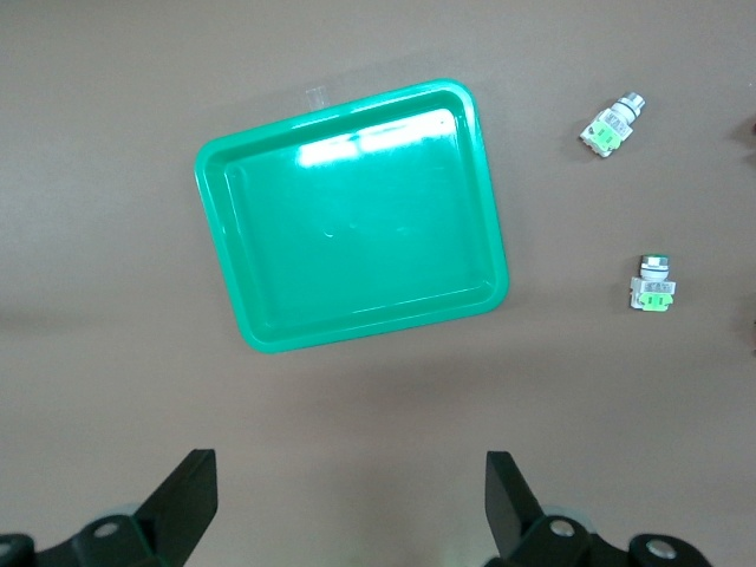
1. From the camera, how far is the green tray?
560 mm
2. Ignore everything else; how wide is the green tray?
334 mm
